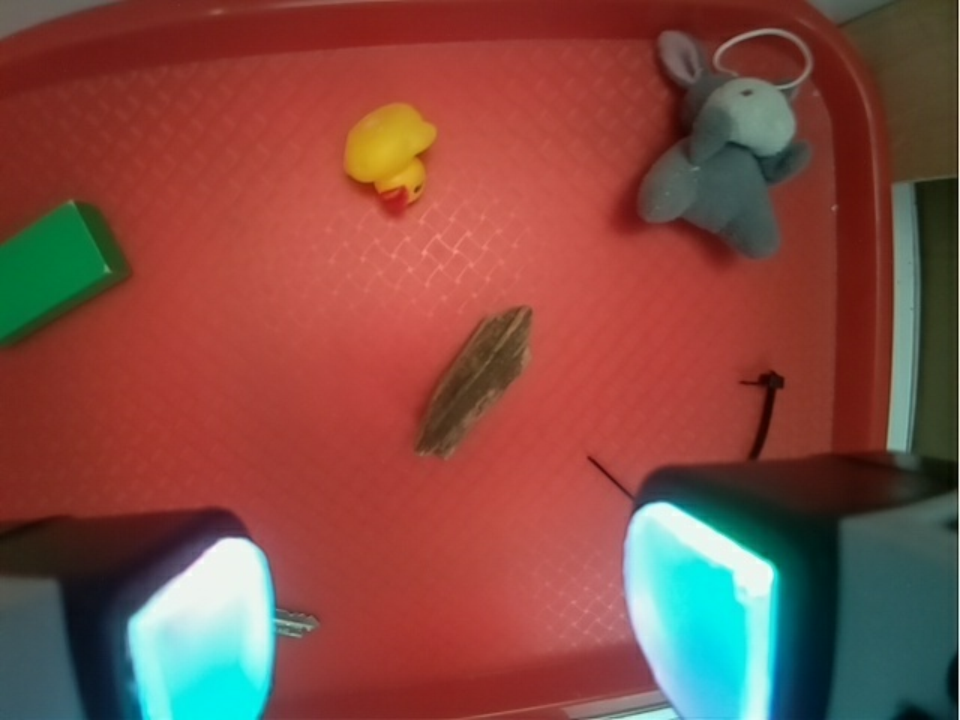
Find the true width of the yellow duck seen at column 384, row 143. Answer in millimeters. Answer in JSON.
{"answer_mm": 28}
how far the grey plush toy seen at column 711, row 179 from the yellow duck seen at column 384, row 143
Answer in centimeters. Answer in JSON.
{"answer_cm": 10.8}
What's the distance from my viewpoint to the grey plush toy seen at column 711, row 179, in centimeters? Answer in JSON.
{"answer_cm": 15.8}
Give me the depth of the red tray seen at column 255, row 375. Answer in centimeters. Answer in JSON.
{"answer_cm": 18.7}
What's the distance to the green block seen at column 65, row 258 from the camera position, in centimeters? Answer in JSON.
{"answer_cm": 16.2}
